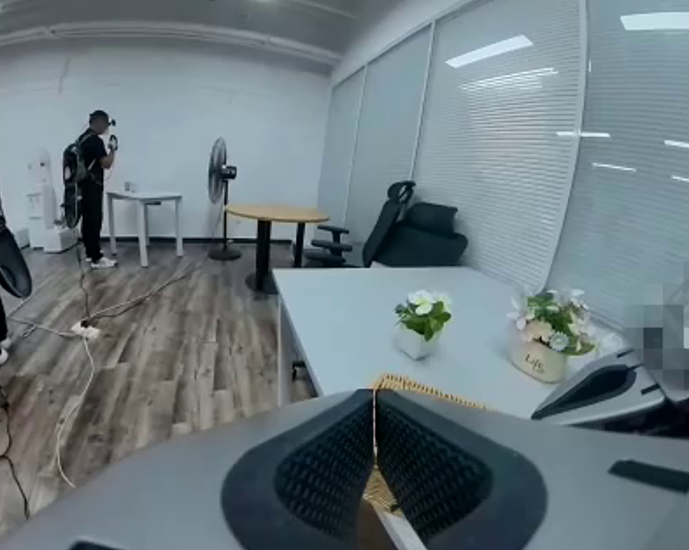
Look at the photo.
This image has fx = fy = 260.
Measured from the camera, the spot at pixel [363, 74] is 246 centimetres away.
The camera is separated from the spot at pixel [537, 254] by 97 centimetres.
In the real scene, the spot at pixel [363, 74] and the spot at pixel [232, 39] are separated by 172 centimetres, point to point.
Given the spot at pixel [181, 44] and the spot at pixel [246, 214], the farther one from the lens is the spot at pixel [181, 44].
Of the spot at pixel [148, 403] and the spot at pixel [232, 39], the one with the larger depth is the spot at pixel [232, 39].
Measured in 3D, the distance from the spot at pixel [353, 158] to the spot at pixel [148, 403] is 267 centimetres.
